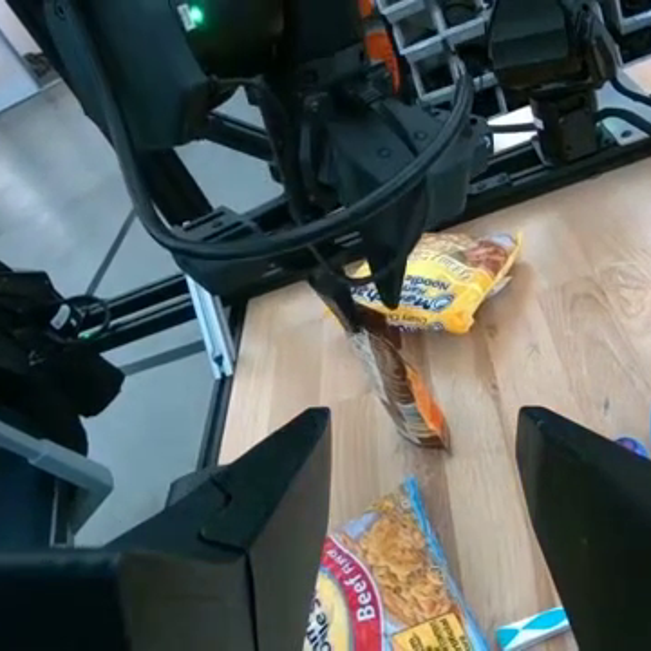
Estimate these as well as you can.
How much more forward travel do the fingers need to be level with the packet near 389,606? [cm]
12.9 centimeters.
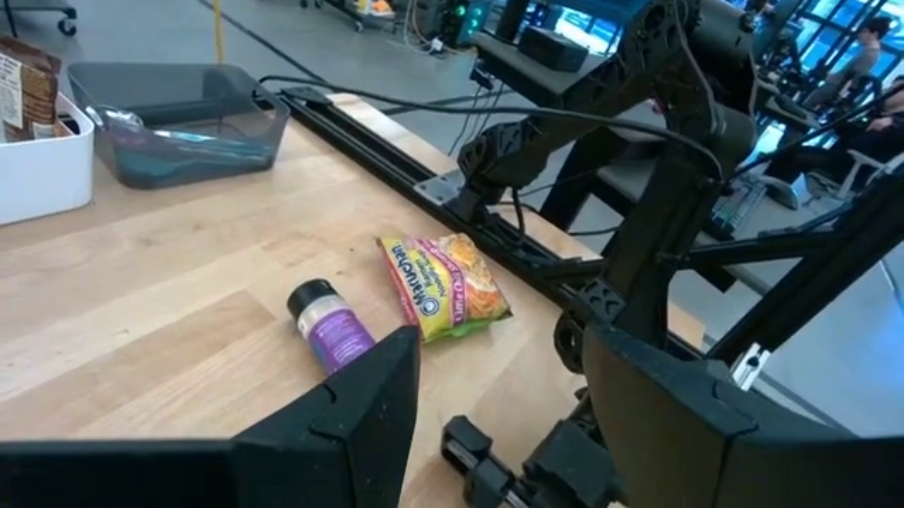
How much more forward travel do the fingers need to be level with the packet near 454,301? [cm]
33.5 centimeters.
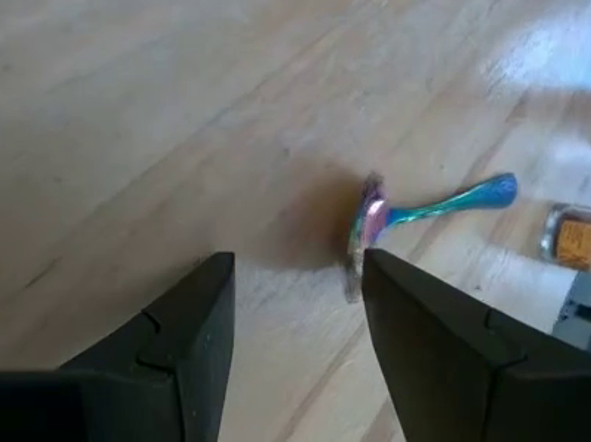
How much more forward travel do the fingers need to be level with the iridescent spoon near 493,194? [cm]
10.2 centimeters.
